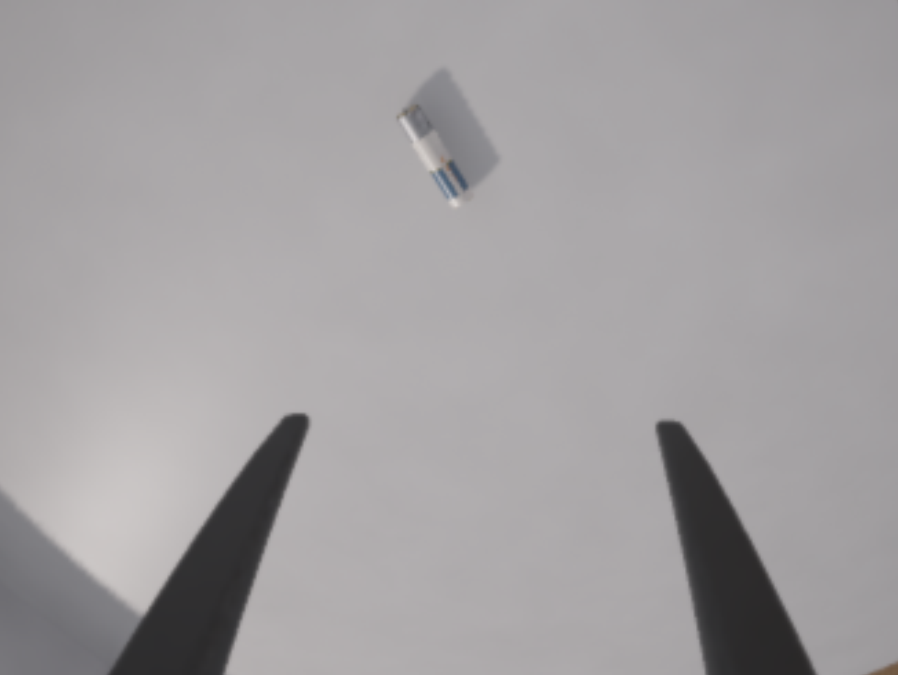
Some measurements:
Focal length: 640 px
| the spot at pixel (155,356) L/R of the fingertips | left |
| the battery lateral position vs fingertips (centimetres) | left: 2.5 |
| lateral move to align with the spot at pixel (533,50) (centimetres) | right: 1.4 |
| the spot at pixel (213,119) alignment move from the gripper axis (centimetres) | left: 12.2, up: 4.9 |
| Image up/down needed from the tool axis for the battery | up |
